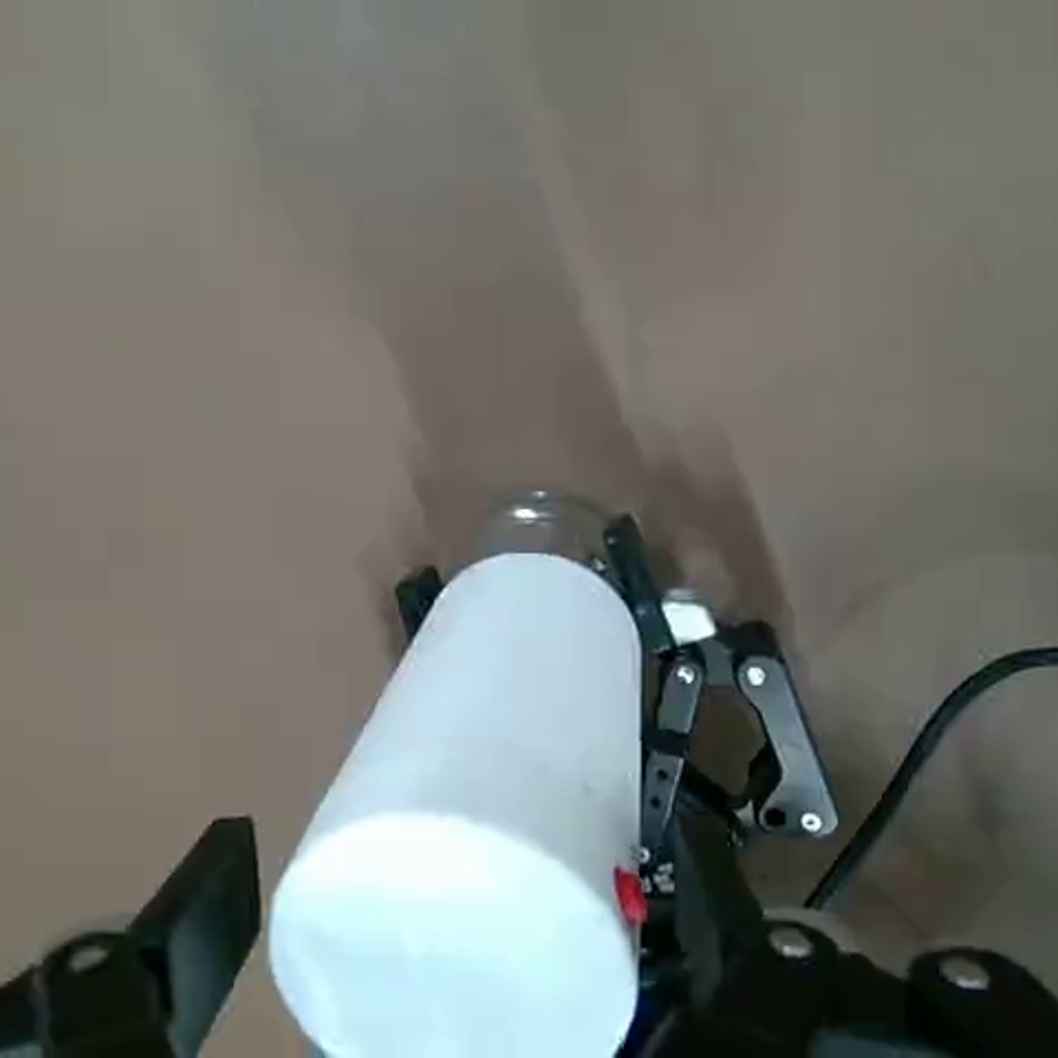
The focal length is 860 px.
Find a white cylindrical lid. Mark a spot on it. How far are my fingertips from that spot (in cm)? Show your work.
Where the fingertips would meet: at (471, 831), depth ≈ 15.6 cm
White cylindrical lid: at (450, 920), depth ≈ 12.5 cm
Ahead = object depth - fingertip depth = 12.5 - 15.6 = -3.1 cm
Right of the fingertips ≈ -0.1 cm
Down from the fingertips ≈ 0.2 cm
Distance = √(ahead² + right² + down²) = √((-3.1)² + (-0.1)² + 0.2²) = 3.1 cm
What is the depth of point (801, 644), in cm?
29.6
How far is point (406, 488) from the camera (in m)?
0.29
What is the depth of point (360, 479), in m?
0.29
